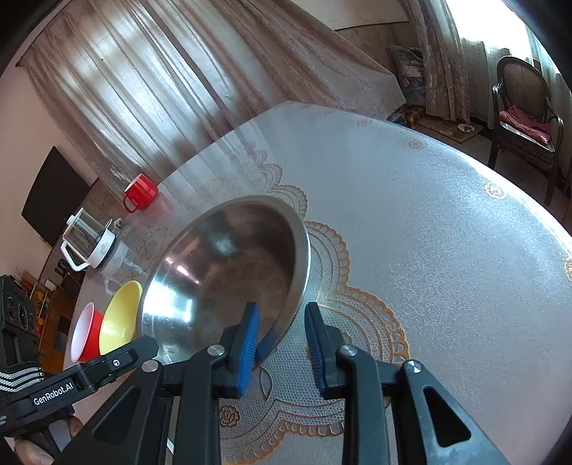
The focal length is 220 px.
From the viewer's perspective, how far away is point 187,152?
1.501 metres

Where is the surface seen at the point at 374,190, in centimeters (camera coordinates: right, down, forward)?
(9.8, -6.2, 20.8)

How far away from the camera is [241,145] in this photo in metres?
0.475

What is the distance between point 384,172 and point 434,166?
0.062m

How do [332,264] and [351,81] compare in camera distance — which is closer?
[332,264]

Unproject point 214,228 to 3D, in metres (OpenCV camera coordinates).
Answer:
(-0.065, -0.021, 0.207)

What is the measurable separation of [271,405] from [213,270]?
0.439ft

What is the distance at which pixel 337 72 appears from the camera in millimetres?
1141

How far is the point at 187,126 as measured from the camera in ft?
4.500

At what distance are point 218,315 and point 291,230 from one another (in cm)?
10.2

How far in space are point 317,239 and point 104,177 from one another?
6.540 ft

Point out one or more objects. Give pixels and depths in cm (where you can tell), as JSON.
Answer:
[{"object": "table", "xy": [428, 251], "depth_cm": 14.5}, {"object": "chair", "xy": [525, 107]}]

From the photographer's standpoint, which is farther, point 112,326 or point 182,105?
point 182,105

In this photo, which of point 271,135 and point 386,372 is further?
point 271,135

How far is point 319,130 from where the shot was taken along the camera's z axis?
0.351m

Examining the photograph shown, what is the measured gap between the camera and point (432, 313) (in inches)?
4.68

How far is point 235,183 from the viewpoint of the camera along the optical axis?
1.171ft

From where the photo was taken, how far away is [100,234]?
1.654 ft
